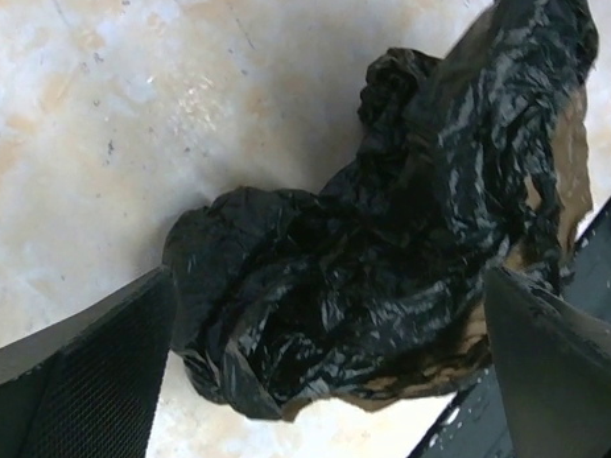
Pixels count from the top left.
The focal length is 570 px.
Operator: Of the two, the surface at (254, 276) and the surface at (129, 421), which is closest to the camera?
Robot: surface at (129, 421)
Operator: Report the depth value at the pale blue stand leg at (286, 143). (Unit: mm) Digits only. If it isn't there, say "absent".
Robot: absent
Operator: For this image, determine the depth of the bag at (395, 247). (Unit: mm) Digits only. If it isn't there, say "absent".
Robot: 214
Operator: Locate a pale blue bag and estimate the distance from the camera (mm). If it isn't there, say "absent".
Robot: absent
Operator: Find the depth of the surface at (411, 194). (Unit: mm) Digits only.
Robot: 209
